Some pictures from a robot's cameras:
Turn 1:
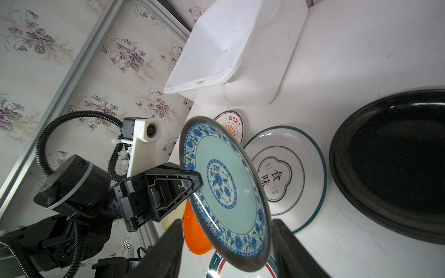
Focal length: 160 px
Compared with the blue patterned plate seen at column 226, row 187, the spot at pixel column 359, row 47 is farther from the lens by 9.5 centimeters.
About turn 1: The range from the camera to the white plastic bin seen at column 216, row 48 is 64.9 centimeters.
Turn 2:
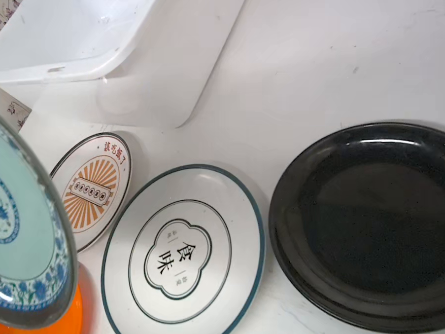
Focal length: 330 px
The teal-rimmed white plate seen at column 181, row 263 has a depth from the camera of 32.2 centimeters.
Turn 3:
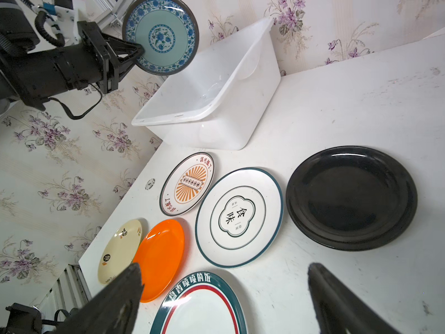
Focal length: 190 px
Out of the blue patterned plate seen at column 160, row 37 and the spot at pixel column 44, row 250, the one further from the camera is the spot at pixel column 44, row 250.
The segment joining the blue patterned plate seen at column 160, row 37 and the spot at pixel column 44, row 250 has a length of 68.3 centimeters.
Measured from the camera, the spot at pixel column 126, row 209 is 61.0 centimeters away.
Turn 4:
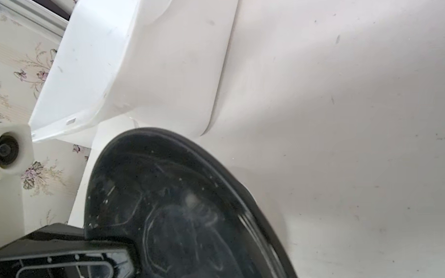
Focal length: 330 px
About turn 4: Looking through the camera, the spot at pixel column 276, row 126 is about 34.3 centimeters away.
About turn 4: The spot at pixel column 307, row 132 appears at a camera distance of 31.0 centimeters.
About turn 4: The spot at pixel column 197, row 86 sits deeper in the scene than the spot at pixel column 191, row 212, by 25.5 centimeters.
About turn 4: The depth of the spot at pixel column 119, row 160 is 17.8 centimeters.
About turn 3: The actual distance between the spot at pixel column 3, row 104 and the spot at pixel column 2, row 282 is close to 56.0 centimeters.
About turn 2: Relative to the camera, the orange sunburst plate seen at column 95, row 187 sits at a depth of 43.0 centimeters.
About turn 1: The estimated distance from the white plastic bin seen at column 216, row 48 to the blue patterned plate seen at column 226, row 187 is 62.5 centimeters.
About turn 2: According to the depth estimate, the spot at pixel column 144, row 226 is 36.1 centimeters from the camera.
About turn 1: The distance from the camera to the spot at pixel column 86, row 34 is 52.1 centimeters.
